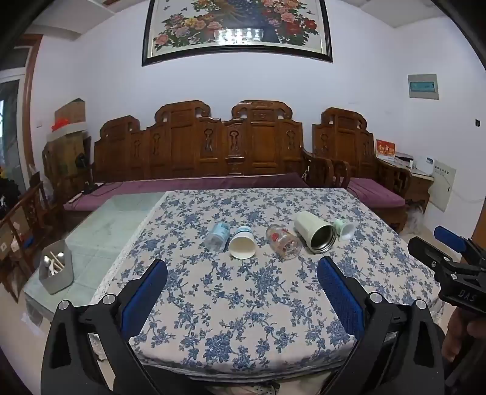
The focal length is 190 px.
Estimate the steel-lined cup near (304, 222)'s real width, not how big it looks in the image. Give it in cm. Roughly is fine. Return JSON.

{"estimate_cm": 8}

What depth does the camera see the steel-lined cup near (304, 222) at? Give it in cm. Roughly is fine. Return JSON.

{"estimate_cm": 53}

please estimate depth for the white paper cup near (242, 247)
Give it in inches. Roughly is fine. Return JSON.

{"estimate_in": 19}

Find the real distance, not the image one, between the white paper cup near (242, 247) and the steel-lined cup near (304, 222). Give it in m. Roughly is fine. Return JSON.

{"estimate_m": 0.20}

